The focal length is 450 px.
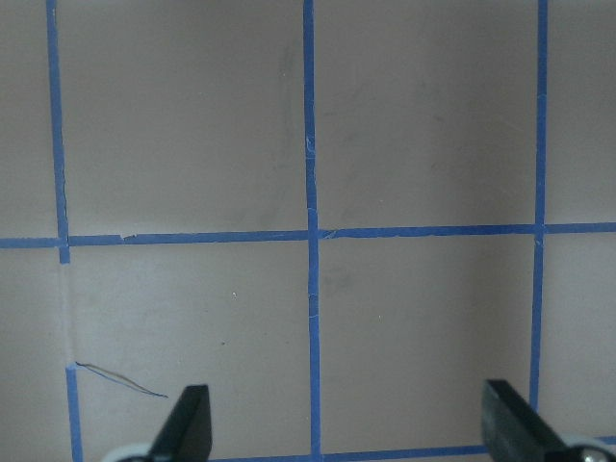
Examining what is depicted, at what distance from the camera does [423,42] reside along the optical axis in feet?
1.463

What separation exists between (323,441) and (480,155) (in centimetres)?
34.1

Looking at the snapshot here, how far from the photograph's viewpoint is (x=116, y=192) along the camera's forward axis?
0.439m

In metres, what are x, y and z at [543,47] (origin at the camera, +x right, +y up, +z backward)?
(0.237, 0.187, -0.454)

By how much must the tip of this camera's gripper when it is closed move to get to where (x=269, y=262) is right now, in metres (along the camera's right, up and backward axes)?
(-0.053, 0.026, -0.295)

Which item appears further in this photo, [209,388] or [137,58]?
[209,388]

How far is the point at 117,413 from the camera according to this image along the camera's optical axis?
458 millimetres

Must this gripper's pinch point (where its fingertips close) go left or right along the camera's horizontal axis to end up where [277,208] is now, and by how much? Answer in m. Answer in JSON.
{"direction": "left", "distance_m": 0.044}

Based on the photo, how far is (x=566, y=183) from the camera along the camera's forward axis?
468mm

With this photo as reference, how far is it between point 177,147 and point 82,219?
117 mm

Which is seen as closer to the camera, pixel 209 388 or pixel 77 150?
pixel 77 150

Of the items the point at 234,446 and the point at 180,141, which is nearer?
the point at 180,141

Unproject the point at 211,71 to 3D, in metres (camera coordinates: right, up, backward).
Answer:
(-0.096, 0.155, -0.435)

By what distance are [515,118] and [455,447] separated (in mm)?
355

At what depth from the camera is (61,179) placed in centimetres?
43.5

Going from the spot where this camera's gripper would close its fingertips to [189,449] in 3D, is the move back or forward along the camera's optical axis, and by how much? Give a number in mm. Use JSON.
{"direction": "back", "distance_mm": 40}

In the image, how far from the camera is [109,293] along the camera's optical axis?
44.7cm

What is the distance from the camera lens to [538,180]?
1.528 feet

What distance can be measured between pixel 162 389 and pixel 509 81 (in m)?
0.474

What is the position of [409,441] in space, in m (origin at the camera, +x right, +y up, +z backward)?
(0.107, -0.226, -0.481)

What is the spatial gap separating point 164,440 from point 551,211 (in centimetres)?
46.6

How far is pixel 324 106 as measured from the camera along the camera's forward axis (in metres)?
0.445

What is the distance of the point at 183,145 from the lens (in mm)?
440

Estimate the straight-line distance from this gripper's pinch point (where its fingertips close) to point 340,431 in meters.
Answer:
0.352

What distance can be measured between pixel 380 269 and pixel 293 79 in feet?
0.692
